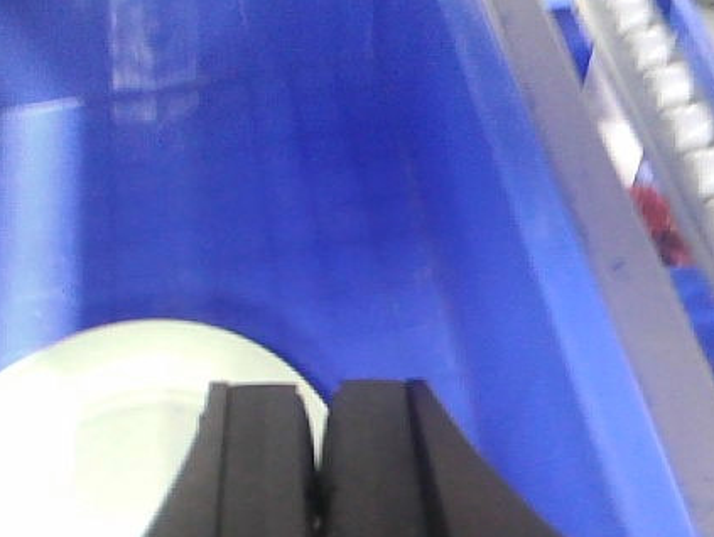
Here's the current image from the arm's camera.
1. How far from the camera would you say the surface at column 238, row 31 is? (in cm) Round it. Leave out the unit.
50
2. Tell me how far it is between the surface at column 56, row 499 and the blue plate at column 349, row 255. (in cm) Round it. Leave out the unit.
Not found
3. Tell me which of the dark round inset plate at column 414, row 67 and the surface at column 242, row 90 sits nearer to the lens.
No dark round inset plate in view
